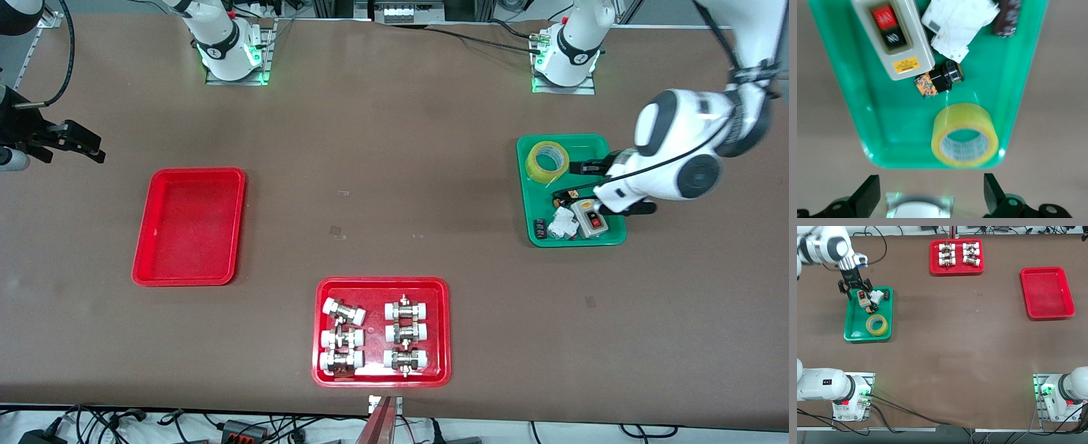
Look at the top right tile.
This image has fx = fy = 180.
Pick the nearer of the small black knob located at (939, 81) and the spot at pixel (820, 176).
small black knob located at (939, 81)

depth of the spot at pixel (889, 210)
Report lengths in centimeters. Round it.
54

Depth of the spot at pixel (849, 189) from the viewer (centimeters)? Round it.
47

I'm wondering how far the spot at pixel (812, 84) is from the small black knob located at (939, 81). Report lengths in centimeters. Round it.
21

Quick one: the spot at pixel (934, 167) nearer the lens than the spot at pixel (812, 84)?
no

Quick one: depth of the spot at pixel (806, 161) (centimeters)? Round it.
40

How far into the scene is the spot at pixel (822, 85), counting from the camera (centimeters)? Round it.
28

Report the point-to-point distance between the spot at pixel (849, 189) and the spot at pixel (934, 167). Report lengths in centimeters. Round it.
27

